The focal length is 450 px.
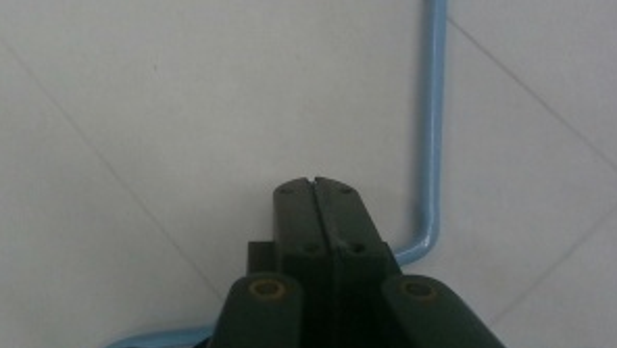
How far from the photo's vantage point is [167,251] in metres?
0.11

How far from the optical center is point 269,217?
11.3 centimetres

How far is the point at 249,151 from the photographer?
0.12m

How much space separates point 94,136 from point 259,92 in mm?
45

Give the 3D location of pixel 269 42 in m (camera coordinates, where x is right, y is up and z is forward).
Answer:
(-0.011, 0.035, 0.123)

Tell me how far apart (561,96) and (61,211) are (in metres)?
0.13

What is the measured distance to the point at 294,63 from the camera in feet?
0.40

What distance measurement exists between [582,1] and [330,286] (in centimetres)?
10.6

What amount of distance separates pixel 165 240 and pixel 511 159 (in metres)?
0.09

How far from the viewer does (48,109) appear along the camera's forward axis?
0.12 meters

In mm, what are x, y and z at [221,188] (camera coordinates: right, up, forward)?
(-22, -4, 114)

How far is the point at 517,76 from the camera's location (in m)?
0.12

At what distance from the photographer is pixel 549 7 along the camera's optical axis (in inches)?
4.93

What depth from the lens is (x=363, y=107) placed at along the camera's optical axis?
4.69 inches

